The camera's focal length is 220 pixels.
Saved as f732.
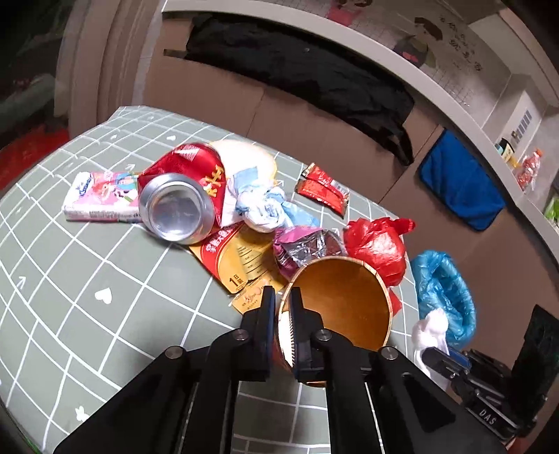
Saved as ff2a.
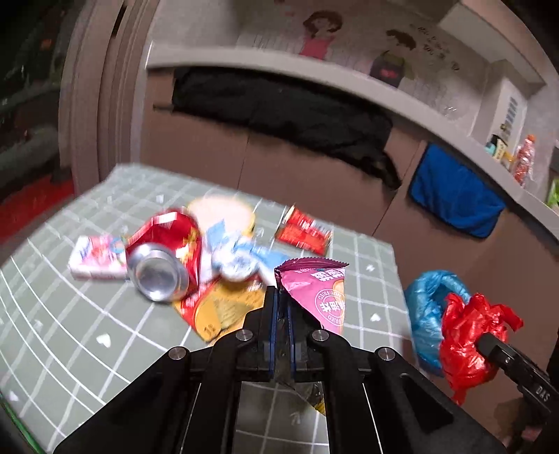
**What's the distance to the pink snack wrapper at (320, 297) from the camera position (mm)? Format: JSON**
{"estimate_mm": 96}

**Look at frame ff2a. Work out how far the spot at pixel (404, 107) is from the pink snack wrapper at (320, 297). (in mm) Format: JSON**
{"estimate_mm": 519}

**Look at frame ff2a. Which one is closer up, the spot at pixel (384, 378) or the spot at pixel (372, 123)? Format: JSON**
{"estimate": "spot at pixel (384, 378)"}

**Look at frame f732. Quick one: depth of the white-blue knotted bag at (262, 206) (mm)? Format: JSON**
{"estimate_mm": 192}

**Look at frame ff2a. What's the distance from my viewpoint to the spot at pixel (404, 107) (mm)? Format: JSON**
{"estimate_mm": 381}

